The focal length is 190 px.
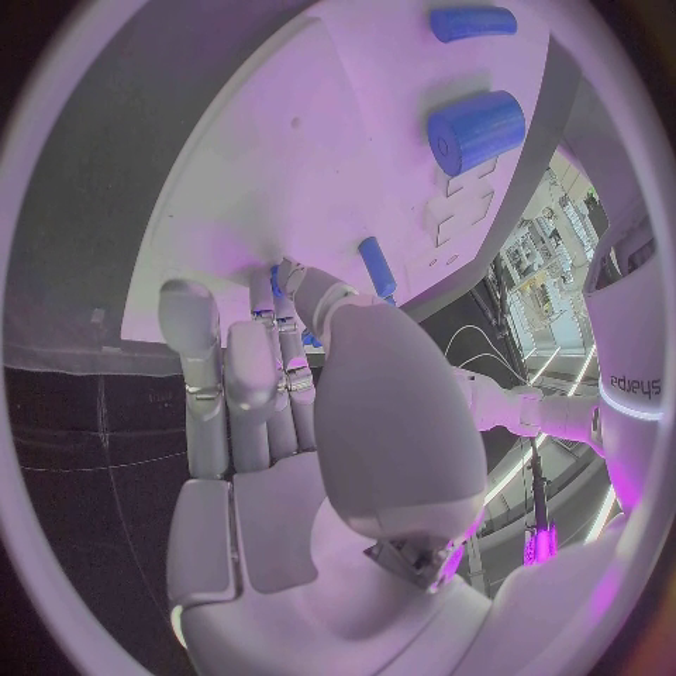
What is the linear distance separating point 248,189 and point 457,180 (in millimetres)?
149

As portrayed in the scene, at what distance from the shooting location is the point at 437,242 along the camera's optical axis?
6.60 inches

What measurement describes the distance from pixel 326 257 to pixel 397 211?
68 millimetres

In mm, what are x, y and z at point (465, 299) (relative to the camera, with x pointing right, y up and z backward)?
(563, 127, -673)

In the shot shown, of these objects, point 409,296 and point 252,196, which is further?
point 409,296

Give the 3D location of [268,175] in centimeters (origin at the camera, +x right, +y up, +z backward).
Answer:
(-3.1, 6.3, -7.7)

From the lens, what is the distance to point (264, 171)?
7.4 centimetres

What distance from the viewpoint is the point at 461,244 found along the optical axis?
231mm

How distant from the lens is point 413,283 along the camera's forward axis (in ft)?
0.958

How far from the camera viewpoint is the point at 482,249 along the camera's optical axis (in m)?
0.300

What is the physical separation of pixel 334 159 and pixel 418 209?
0.321 feet

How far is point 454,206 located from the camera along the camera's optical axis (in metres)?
0.129

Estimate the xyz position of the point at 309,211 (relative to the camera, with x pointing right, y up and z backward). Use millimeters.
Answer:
(-14, 62, -107)

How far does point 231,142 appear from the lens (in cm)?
5.7

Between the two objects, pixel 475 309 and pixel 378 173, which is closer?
pixel 378 173

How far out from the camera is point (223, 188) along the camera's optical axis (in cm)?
7.1

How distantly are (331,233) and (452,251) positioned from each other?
0.212 meters

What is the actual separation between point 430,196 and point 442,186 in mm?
16

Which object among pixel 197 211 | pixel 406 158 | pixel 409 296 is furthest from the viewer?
pixel 409 296

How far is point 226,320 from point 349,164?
0.156 meters

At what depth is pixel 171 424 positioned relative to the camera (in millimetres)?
490

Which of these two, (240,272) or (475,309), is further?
(475,309)

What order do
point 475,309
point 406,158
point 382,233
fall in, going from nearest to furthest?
point 406,158 → point 382,233 → point 475,309
